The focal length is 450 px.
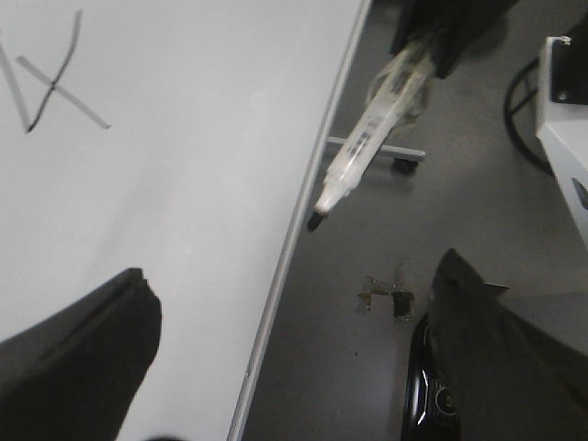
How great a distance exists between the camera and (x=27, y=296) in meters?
0.30

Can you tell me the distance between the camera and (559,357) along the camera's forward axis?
2.95 inches

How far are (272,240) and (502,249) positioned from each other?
0.80 metres

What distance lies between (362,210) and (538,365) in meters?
1.04

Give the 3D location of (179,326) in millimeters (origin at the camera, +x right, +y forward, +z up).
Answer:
(-95, 374, -103)

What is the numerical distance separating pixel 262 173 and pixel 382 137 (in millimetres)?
233

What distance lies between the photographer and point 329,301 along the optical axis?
1.02m

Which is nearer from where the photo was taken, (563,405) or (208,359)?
(563,405)

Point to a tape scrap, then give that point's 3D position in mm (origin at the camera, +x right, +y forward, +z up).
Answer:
(387, 294), at (208, 1017, -207)

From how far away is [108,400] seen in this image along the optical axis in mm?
91

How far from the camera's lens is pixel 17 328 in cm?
30.1

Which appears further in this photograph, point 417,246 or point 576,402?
point 417,246

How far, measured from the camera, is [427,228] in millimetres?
1080

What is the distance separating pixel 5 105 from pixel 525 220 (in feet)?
3.48

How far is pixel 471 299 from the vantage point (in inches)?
3.81

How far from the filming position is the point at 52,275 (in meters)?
0.31

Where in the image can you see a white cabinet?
[565, 102]

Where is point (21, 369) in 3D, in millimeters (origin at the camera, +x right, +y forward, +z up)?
(-40, 67, -25)

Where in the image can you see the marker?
(367, 139)

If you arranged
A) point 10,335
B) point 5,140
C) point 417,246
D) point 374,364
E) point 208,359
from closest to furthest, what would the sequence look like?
point 10,335
point 5,140
point 208,359
point 374,364
point 417,246
